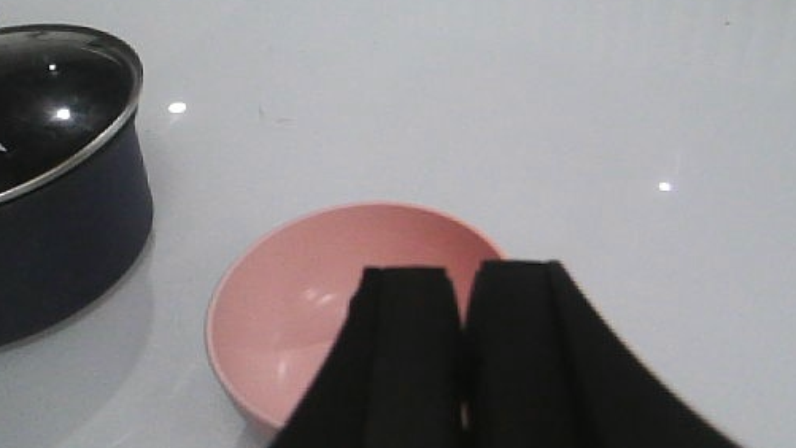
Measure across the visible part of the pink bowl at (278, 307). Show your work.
Actual size ≈ 13.0 cm
Edges: (213, 367), (454, 218)
Size in the image = √((454 - 213)² + (367 - 218)²) = 283 px
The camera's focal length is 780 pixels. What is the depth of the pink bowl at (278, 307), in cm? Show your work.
Depth = focal length · actual size / size in the image = 780 · 13.0 / 283 = 35.8 cm
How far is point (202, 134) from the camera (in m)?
0.54
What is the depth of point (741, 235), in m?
0.46
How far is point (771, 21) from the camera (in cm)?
69.4
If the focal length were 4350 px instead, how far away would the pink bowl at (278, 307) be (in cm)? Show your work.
Depth = focal length · actual size / size in the image = 4350 · 13.0 / 283 = 199.8 cm
